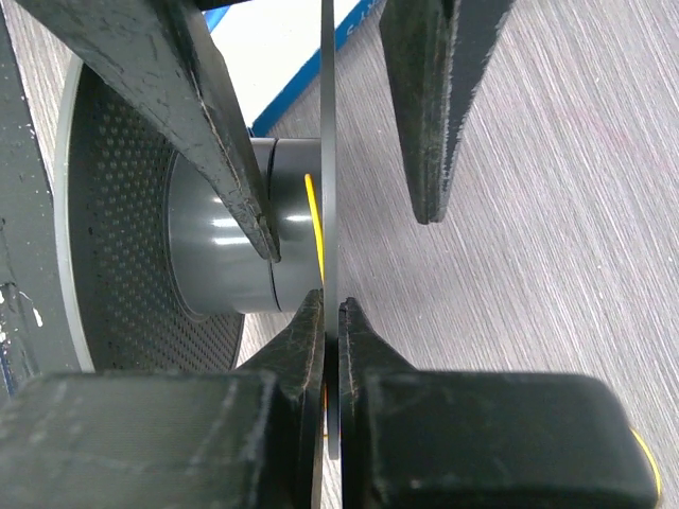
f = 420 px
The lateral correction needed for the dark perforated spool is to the left.
